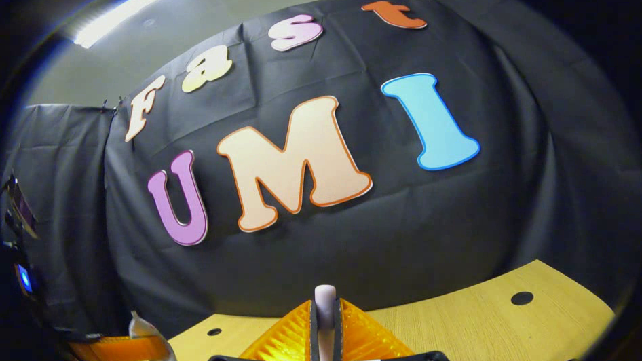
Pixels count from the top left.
- If you measured from the camera, would the white toothbrush at x=326, y=296 or the spot at x=425, y=180 be closer?
= white toothbrush at x=326, y=296
- Can you tell me which is farther away, the spot at x=280, y=256 or the spot at x=482, y=225?
= spot at x=280, y=256
- How far does the spot at x=200, y=325 lie from the point of view of this shot? Measure in centimeters. Just the number.
= 51.1
